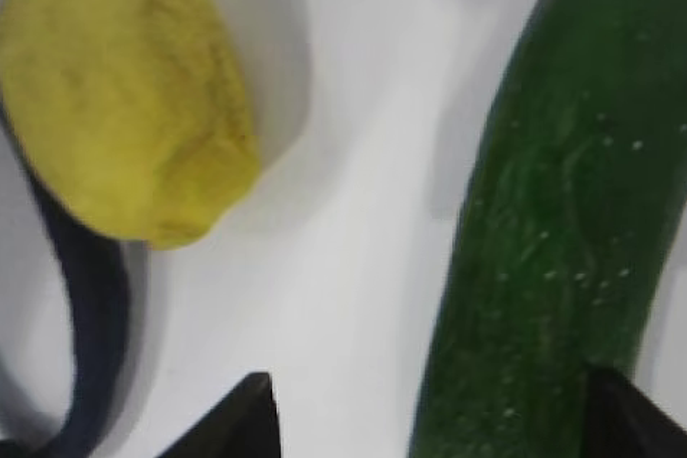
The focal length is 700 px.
In this image, the lemon located at x=120, y=94 sits on the gripper's left.
Relative to the jaws, the side-to-side position of the cucumber located at x=573, y=284 is 25 millimetres to the right.
Measured from the camera, the lemon located at x=120, y=94 is 153 millimetres away.
